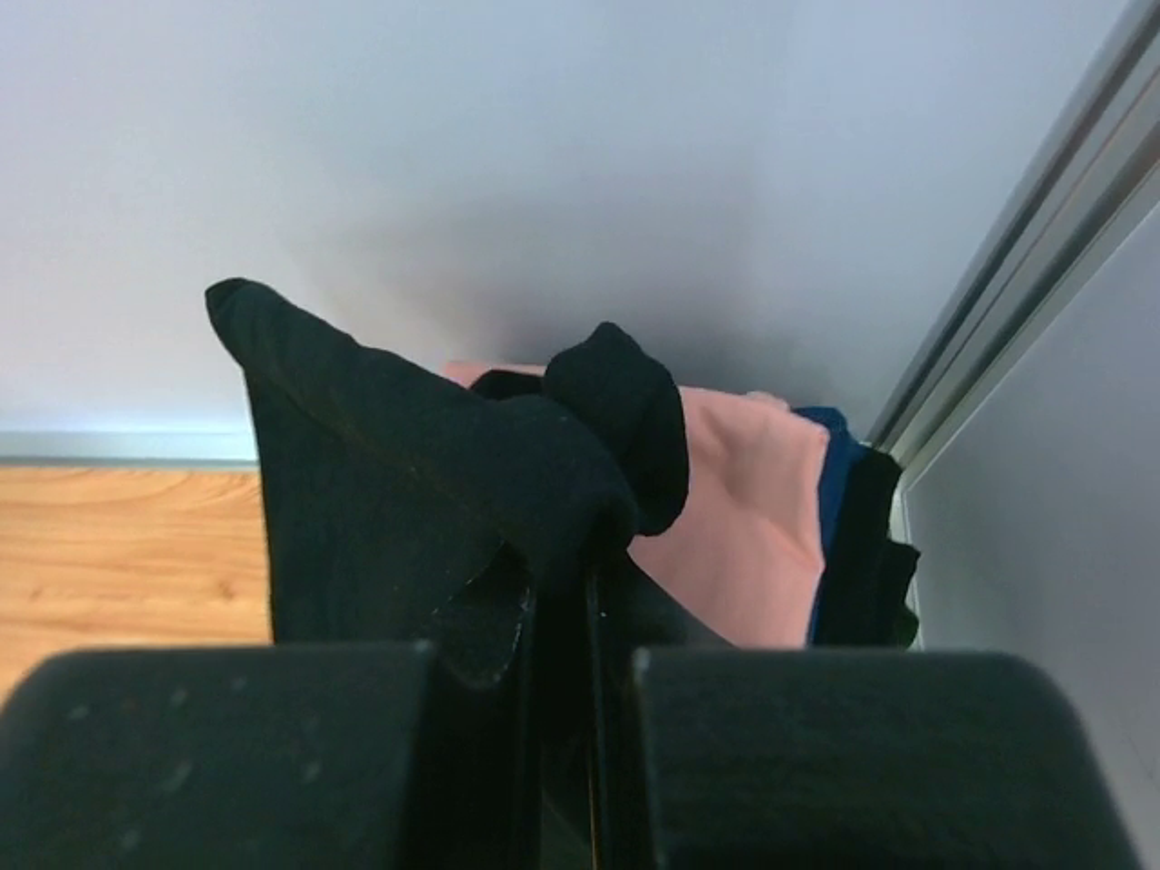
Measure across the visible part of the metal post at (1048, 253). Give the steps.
Actual span ≈ 4.0 cm
Edges: (997, 222), (1088, 278)
Apparent span = sqrt((1088 - 997)^2 + (278 - 222)^2) = 107 px
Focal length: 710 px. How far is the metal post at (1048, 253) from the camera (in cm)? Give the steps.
Distance = focal length * actual span / apparent span = 710 * 4.0 / 107 = 26.5 cm
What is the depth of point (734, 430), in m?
0.332
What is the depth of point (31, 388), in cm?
49.7
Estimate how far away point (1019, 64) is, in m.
0.222
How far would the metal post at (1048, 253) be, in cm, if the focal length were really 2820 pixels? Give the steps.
Distance = focal length * actual span / apparent span = 2820 * 4.0 / 107 = 105.4 cm
